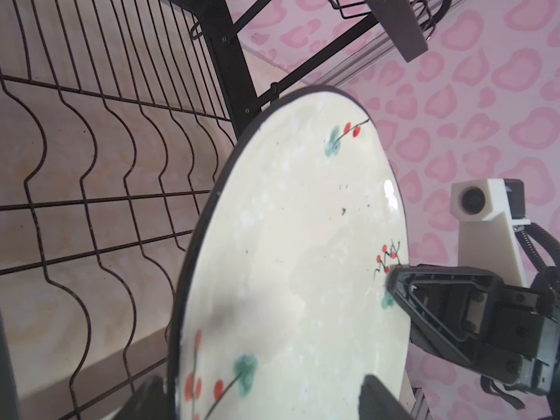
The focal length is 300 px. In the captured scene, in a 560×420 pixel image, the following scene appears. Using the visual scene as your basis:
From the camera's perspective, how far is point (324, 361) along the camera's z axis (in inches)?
5.80

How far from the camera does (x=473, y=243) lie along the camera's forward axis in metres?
0.261

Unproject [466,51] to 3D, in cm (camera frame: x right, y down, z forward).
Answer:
(37.8, -30.2, 65.5)

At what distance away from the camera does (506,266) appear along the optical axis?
0.244m

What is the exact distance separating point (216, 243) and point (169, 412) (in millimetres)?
38

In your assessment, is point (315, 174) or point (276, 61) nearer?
point (315, 174)

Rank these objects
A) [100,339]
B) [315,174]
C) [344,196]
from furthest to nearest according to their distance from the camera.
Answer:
1. [100,339]
2. [344,196]
3. [315,174]

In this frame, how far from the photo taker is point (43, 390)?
7.16 inches

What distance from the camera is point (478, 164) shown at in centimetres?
65.3

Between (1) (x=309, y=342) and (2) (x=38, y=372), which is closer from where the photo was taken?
(1) (x=309, y=342)

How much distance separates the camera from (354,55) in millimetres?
746

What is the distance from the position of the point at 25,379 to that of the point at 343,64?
792 millimetres

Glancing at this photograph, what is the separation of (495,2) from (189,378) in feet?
2.688

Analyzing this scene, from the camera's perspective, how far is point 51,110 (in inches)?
9.31

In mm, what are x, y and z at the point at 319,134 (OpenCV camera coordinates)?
(16, -29, 130)

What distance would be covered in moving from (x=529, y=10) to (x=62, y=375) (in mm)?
858

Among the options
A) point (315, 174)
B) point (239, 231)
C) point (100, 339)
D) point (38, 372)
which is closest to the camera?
point (239, 231)

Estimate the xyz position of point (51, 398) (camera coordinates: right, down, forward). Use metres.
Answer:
(-0.150, 0.116, 0.184)

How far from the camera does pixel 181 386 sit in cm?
6.5

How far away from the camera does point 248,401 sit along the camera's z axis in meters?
0.099

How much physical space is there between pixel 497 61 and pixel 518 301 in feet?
1.913

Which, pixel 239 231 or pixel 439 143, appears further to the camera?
pixel 439 143

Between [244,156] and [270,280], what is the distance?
48mm
